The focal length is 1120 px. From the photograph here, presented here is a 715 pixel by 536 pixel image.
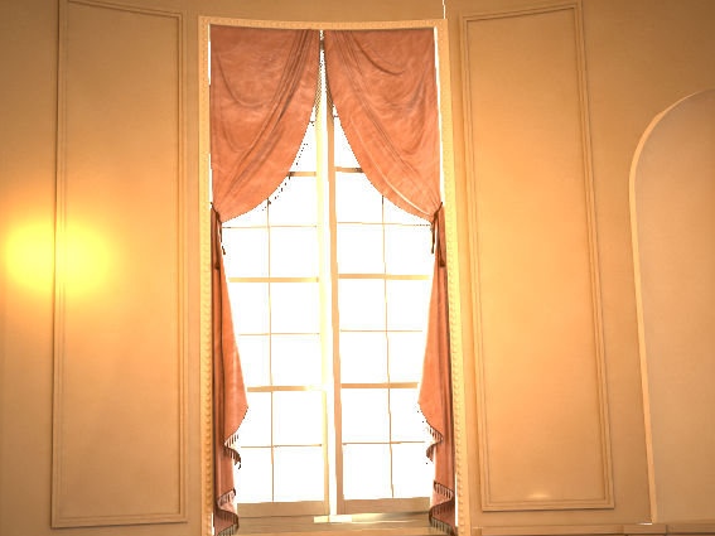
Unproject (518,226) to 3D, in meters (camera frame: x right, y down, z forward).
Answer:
(0.90, -0.23, 6.20)

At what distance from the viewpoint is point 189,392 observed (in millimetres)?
5944

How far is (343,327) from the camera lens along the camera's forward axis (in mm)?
6280

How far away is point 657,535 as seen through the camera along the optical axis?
18.5ft

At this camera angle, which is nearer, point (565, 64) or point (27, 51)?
point (27, 51)

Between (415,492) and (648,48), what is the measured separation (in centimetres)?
276

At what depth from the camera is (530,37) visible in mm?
6375

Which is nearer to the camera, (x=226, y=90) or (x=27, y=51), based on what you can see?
(x=27, y=51)

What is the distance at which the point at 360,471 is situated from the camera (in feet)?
20.2

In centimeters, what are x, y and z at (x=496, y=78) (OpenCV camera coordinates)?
(79, -107, 638)

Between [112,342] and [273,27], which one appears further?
[273,27]

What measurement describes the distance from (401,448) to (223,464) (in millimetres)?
1020

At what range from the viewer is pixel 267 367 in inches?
248

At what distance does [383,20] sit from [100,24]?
5.26 feet

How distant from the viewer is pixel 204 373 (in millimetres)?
5984

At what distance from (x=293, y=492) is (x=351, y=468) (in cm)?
35

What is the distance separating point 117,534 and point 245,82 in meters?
2.56

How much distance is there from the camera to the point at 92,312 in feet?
19.1

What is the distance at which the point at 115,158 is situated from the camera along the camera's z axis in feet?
19.8

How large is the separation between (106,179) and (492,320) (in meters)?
2.22

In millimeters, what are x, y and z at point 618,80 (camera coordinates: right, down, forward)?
(1438, -1034, 6165)
